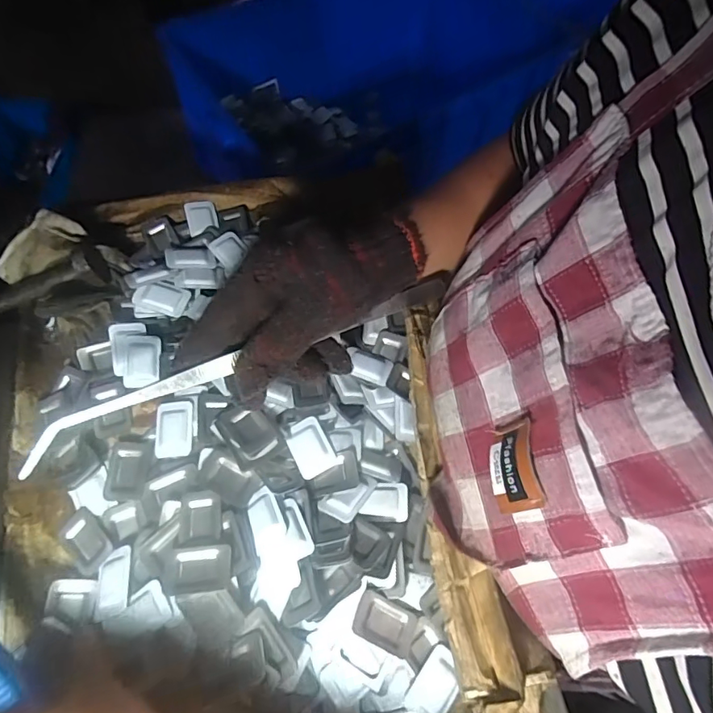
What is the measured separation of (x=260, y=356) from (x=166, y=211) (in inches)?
8.97

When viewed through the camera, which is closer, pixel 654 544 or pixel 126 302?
pixel 654 544

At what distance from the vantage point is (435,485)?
0.320 m

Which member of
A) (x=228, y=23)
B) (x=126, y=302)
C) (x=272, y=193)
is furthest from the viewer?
(x=228, y=23)

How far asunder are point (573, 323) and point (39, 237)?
38.7 centimetres

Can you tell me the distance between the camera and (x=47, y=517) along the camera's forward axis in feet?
1.065

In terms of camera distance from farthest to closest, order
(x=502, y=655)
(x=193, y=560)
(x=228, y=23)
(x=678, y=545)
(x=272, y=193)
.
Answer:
1. (x=228, y=23)
2. (x=272, y=193)
3. (x=193, y=560)
4. (x=502, y=655)
5. (x=678, y=545)

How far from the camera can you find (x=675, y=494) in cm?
18.6

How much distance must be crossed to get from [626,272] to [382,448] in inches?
8.18

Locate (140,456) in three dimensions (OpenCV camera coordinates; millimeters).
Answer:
(-152, 70, 344)

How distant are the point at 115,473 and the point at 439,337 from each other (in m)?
0.239

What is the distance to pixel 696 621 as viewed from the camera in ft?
0.609

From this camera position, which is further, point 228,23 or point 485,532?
point 228,23

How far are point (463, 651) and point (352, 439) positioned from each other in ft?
0.473

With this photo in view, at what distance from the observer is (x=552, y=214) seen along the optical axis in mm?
254

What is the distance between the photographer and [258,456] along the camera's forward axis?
0.330 metres

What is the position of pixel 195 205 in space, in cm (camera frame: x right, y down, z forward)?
(-14.5, -13.6, 44.0)

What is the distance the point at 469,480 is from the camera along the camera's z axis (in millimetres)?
284

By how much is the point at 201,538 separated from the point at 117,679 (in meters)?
0.081

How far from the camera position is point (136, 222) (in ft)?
1.436

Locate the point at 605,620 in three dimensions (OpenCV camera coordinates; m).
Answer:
(0.110, 0.117, 0.216)

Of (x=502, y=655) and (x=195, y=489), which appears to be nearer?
(x=502, y=655)

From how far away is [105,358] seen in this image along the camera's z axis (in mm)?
369
